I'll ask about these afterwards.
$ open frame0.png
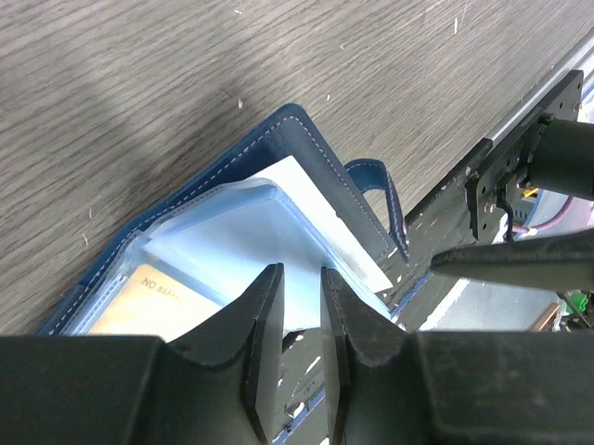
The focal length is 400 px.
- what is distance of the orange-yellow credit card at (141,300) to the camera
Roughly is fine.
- 151 mm.
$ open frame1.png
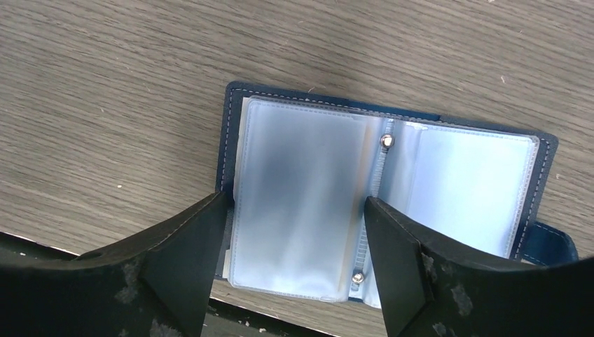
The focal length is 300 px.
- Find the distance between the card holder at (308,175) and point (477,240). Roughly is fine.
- My estimate is 88 mm.
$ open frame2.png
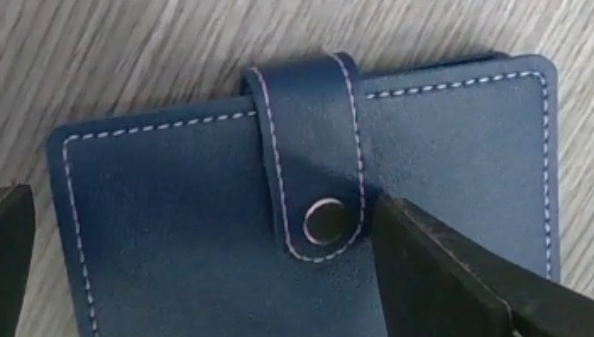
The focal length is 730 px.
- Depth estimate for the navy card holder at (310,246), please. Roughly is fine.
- It's roughly 150 mm from the lens.
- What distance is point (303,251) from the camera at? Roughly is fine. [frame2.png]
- 150 mm, roughly.
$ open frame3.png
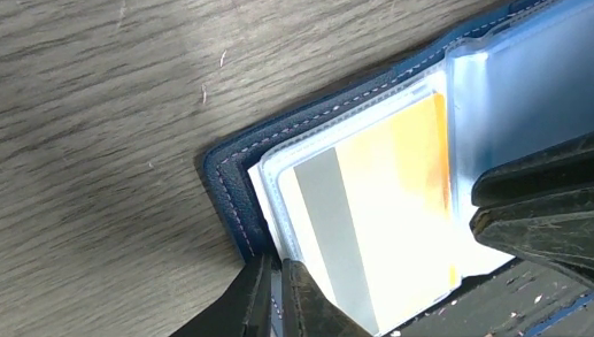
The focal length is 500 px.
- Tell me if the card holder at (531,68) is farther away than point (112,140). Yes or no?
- Yes
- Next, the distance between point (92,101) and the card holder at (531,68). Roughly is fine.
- About 127 mm, straight-line.
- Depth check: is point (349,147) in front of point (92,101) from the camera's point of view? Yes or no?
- No
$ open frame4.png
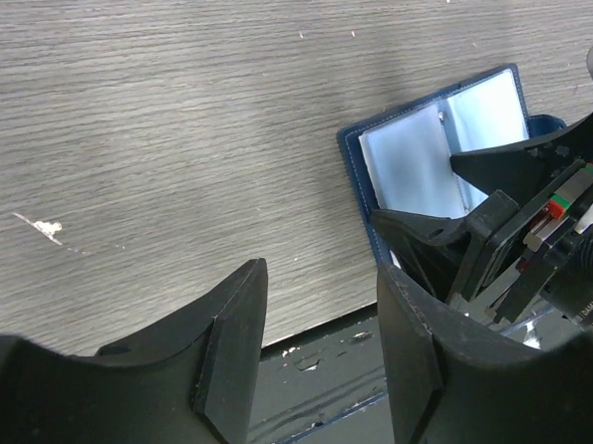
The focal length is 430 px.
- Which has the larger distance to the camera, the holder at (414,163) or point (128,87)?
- It's the holder at (414,163).
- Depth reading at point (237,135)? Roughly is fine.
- 238 mm.
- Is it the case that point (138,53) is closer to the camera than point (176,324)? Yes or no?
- No
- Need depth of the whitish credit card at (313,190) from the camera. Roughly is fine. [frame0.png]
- The whitish credit card at (313,190) sits about 137 mm away.
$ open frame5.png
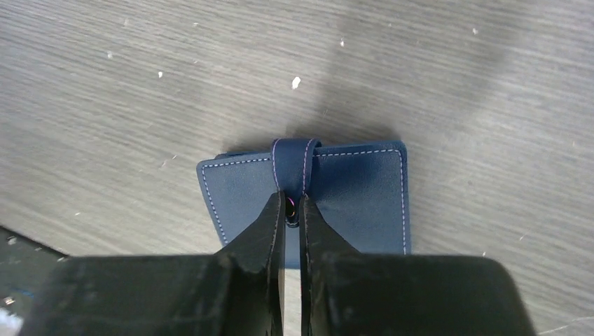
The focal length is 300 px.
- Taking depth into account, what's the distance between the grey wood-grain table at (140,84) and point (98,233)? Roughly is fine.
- Somewhere around 130 mm.
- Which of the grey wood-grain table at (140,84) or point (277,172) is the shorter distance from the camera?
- Point (277,172) is closer to the camera.
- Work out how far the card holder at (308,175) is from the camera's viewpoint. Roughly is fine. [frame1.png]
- 140 mm or so.
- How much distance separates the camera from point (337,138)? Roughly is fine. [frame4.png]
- Looks like 261 mm.
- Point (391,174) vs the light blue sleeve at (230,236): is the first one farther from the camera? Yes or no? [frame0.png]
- Yes
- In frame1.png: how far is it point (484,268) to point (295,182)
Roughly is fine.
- My estimate is 91 mm.
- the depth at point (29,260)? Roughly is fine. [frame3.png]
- The camera is 116 mm from point (29,260).
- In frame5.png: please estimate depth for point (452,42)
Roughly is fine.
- Looks like 132 mm.
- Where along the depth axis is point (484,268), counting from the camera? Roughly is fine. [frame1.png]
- 59 mm or so.
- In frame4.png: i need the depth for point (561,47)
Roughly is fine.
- Around 326 mm.
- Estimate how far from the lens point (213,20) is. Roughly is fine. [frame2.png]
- Close to 152 mm.
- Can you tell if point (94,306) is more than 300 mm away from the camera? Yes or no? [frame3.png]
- No
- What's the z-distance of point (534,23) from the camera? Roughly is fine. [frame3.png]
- Close to 150 mm.
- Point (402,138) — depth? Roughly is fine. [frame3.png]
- Estimated at 144 mm.
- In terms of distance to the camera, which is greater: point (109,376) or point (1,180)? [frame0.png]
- It's point (1,180).
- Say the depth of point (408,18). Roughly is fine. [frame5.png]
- 133 mm.
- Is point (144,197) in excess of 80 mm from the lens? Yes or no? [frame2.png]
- Yes
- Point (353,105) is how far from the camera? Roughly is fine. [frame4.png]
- About 262 mm.
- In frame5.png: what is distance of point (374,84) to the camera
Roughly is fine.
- Approximately 145 mm.
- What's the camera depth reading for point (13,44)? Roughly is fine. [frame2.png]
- Depth: 144 mm.
